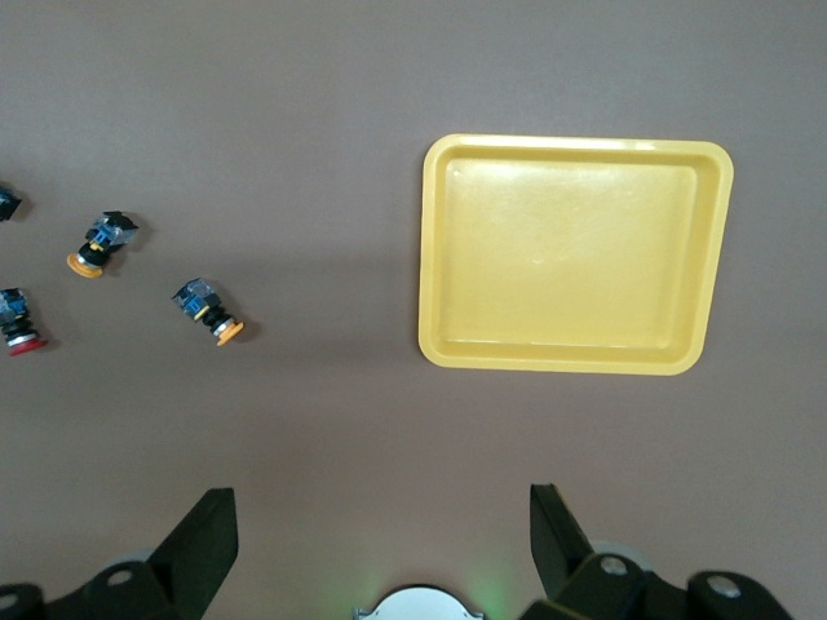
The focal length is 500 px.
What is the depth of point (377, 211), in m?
0.580
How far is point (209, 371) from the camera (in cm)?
63.8
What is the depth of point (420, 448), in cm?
65.4
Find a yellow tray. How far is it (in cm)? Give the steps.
Location: (569, 145)
Edge pixels: (421, 250), (719, 259)
Apparent size = sqrt((719 - 421)^2 + (259 - 250)^2) = 298 px
Physical size ≈ 33.8 cm
Distance from the camera = focal length * physical size / apparent size = 500 * 33.8 / 298 = 56.7 cm
